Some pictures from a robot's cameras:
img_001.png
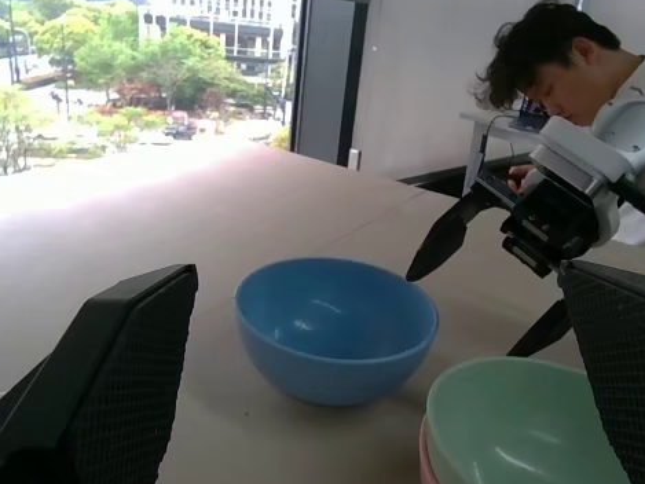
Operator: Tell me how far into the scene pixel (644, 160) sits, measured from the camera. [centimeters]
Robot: 31.1
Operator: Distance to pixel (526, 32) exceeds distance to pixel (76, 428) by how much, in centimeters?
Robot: 81.5
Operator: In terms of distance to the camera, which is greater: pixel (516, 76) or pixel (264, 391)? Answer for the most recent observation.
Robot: pixel (516, 76)
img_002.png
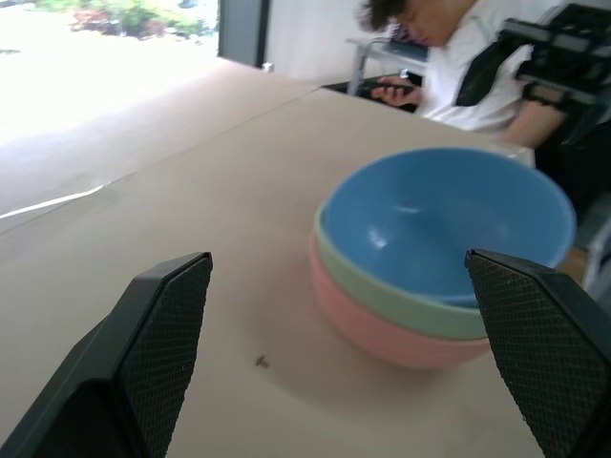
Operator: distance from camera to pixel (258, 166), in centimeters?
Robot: 41.2
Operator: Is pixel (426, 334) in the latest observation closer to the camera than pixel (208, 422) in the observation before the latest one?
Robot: Yep
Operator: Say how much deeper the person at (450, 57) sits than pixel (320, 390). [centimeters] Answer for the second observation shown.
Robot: 68.8
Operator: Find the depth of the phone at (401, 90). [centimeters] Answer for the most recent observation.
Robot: 93.9
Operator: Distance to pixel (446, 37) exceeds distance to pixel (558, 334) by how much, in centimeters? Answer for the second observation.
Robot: 80.9
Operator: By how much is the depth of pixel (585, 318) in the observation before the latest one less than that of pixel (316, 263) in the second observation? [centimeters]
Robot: 11.7
